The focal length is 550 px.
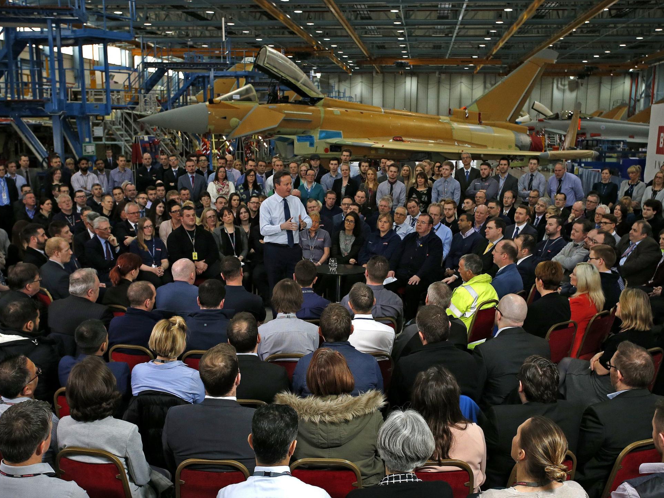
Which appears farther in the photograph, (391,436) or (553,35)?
(553,35)

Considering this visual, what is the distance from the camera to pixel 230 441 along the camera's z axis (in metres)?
2.42

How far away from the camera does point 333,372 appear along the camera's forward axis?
100 inches

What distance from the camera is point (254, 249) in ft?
22.5

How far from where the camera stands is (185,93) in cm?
2254

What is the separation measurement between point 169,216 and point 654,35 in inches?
912

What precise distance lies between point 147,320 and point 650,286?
15.6 ft

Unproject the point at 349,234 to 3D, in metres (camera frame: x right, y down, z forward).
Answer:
(0.21, -0.18, 6.62)

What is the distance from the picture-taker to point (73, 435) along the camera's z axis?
2411 millimetres

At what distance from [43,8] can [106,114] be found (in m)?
2.42

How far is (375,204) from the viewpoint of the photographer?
29.3 feet

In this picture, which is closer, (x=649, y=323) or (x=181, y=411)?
(x=181, y=411)

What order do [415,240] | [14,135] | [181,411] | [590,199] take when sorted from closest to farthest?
[181,411] < [415,240] < [590,199] < [14,135]

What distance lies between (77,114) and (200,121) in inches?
103

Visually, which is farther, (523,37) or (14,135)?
(523,37)

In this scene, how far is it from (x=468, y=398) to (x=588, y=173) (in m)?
12.6

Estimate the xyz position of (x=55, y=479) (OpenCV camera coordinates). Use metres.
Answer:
(-1.03, 0.86, 2.04)

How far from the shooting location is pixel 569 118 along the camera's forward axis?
2509cm

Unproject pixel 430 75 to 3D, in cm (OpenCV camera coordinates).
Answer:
(672, -1190, 3735)

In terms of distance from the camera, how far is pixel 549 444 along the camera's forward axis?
1910 mm

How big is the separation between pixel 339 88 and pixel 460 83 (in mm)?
8416

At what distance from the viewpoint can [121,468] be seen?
2.26 meters

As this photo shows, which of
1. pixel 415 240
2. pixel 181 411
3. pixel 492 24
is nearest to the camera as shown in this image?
pixel 181 411
